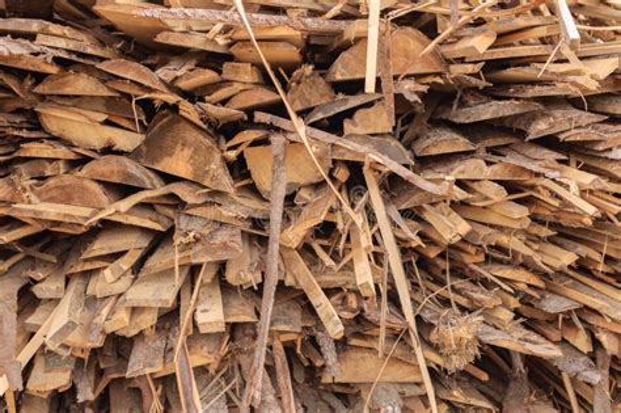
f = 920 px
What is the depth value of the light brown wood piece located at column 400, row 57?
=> Around 188.9 cm.
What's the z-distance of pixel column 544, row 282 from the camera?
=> It's about 218.6 cm away.
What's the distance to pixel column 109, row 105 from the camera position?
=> 191.2 cm or so.
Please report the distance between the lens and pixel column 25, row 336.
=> 193.8 cm or so.
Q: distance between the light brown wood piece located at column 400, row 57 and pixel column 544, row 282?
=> Approximately 68.2 cm.
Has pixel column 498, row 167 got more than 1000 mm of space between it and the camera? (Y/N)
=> Y
